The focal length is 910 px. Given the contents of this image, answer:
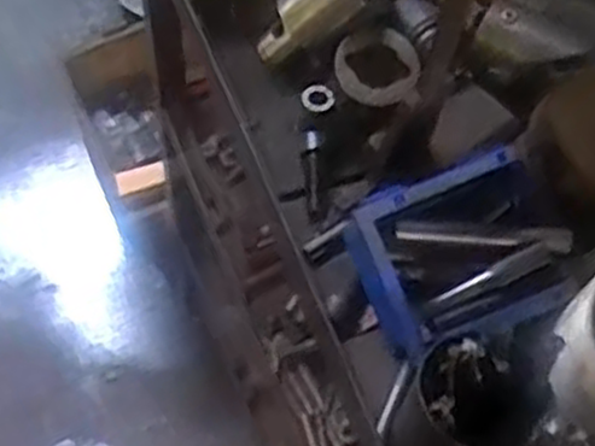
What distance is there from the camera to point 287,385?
91.1 cm

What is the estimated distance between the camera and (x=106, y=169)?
4.481ft

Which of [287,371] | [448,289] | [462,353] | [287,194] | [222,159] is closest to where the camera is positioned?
[462,353]

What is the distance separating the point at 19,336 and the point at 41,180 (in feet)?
0.991

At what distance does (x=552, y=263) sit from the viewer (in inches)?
23.29

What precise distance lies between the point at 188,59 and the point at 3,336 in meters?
0.781

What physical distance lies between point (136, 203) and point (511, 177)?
2.659ft

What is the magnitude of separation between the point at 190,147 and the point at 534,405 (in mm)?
602

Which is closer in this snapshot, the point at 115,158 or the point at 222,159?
the point at 222,159

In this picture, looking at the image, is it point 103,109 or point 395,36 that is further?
point 103,109

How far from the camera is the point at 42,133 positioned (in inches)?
67.34

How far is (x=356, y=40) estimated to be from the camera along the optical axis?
677 mm

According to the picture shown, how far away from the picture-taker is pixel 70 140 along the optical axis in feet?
5.678

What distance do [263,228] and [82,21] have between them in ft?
3.345

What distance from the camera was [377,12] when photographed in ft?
2.216

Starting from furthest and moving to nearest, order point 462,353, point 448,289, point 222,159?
point 222,159 > point 448,289 > point 462,353

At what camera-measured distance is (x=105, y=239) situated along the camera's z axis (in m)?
1.661

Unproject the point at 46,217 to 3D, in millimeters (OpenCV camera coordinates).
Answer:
(-459, -10, 1686)

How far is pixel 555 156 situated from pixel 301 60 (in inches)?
8.61

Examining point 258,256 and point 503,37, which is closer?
point 503,37

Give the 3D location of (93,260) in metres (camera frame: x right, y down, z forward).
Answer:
(-0.364, 0.068, 1.640)

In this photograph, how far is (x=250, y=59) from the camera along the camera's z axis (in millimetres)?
738

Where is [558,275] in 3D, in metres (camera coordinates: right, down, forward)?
(0.169, 0.034, 0.588)
